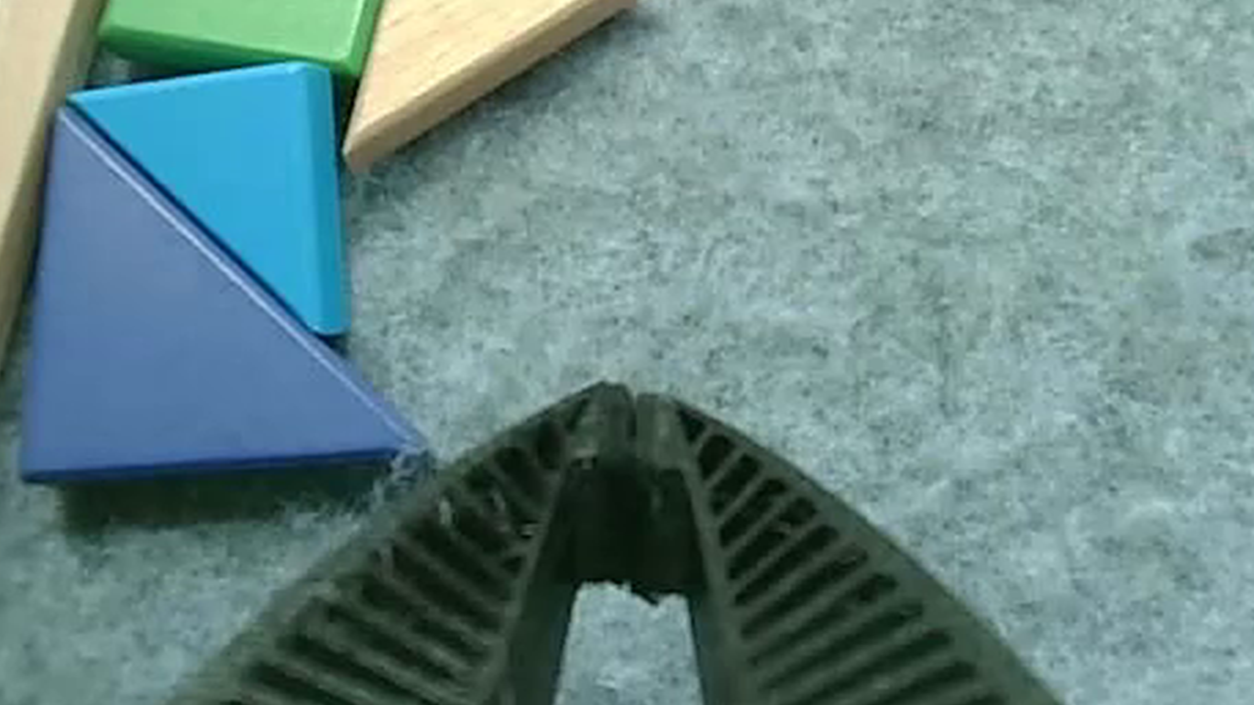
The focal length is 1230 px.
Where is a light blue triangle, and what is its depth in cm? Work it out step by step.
Position in the image: (237, 144)
Endpoints: (199, 224), (331, 85)
Span in pixels = √((331 − 199)² + (224 − 85)²) = 192 px
Real span ≈ 2.4 cm
Depth = focal length × real span ÷ span in pixels = 1230 × 2.4 ÷ 192 = 15.4 cm
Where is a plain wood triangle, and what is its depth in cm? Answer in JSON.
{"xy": [476, 6], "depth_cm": 16.4}
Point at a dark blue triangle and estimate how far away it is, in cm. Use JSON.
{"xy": [166, 363], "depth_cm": 14.8}
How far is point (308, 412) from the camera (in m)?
0.147
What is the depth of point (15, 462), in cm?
15.3
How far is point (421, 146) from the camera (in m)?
0.168
